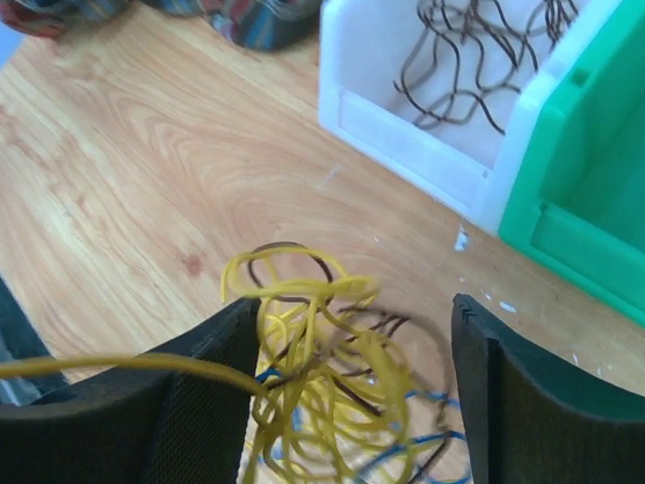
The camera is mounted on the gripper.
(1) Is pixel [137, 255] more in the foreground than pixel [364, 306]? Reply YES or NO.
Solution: NO
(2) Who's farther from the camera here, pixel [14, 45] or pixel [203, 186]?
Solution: Pixel [14, 45]
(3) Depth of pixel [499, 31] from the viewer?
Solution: 273 mm
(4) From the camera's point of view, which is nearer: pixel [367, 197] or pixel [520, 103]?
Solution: Pixel [520, 103]
